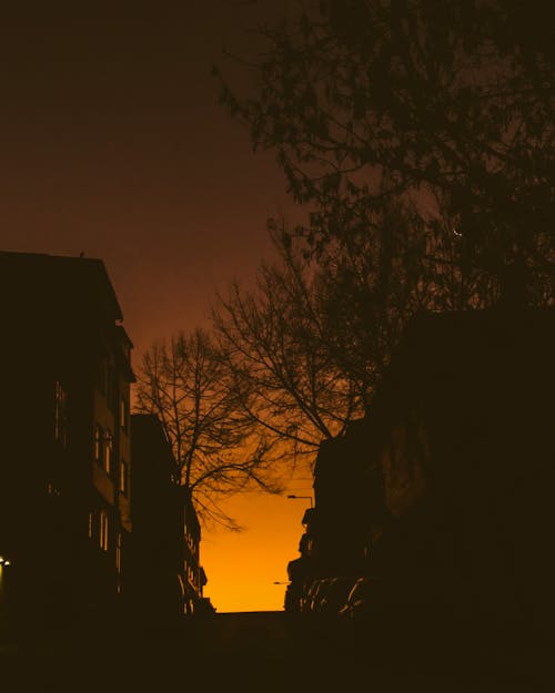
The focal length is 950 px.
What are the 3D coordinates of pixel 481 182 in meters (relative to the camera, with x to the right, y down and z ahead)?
(2.42, -1.95, 11.23)

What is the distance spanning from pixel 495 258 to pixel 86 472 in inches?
1086

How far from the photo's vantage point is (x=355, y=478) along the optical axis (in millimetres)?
42031

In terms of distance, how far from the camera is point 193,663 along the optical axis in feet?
48.0

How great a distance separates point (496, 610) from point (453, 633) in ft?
9.24

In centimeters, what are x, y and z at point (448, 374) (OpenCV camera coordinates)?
(417, 67, 2300)

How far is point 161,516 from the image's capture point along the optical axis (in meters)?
55.9

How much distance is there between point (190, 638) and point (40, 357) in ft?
49.4

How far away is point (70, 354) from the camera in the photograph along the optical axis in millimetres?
37469

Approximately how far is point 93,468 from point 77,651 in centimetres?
1787

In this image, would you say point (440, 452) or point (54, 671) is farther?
point (440, 452)

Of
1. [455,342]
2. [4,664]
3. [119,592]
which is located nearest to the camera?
[4,664]

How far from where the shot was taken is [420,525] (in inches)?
1041

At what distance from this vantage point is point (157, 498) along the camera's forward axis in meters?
58.4

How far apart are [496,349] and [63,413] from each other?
19262mm

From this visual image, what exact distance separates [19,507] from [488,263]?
2405 cm

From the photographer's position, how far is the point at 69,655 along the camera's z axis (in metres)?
18.5

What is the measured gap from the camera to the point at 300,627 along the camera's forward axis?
28391 mm

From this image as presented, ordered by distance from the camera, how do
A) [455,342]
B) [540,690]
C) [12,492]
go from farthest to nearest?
[12,492] → [455,342] → [540,690]

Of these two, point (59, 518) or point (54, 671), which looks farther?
point (59, 518)

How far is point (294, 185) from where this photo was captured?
1163cm

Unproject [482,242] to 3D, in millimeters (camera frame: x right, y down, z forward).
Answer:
(2473, -1260, 11422)

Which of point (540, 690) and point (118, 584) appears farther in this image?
point (118, 584)
